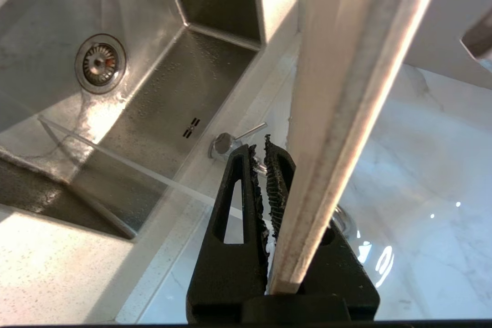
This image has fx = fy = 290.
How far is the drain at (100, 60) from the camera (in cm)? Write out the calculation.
True size ≈ 11.4 cm
Endpoints: (100, 34), (100, 93)
Size in pixels = 93 - 34 = 59 px
Distance from the camera = focal length × true size / size in pixels = 290 × 11.4 / 59 = 56.0 cm
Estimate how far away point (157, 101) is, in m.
0.657
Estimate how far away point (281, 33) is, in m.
0.706
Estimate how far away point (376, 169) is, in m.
0.627
